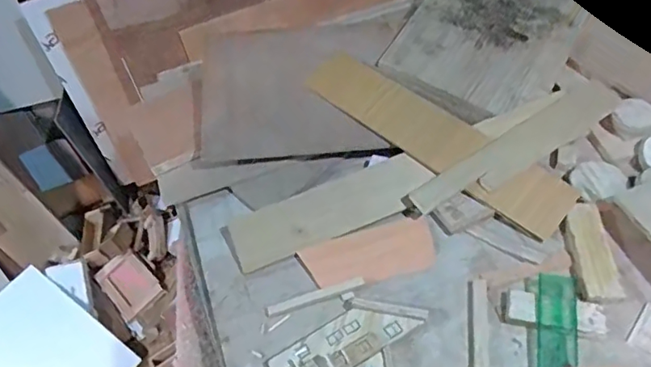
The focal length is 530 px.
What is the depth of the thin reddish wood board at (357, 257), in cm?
75.7
